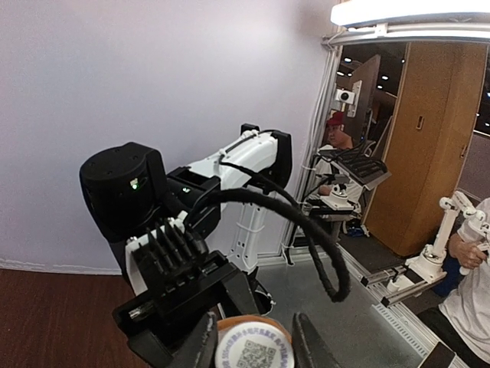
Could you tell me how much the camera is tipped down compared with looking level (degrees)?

About 19 degrees.

